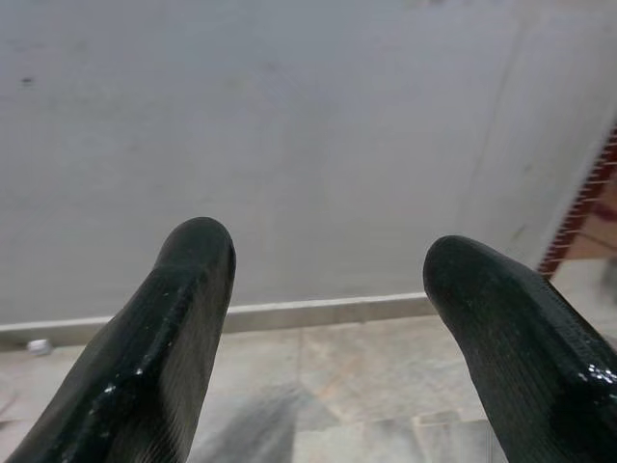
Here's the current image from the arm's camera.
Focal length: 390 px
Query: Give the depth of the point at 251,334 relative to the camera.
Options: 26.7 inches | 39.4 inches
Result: 39.4 inches
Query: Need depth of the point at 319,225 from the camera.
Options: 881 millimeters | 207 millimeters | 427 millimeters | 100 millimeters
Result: 881 millimeters
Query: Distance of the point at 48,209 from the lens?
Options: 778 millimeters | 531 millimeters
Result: 778 millimeters
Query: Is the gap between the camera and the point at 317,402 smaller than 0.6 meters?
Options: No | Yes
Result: No
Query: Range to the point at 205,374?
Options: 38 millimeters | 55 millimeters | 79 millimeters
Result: 79 millimeters
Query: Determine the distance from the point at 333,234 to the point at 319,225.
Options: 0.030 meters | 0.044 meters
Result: 0.044 meters
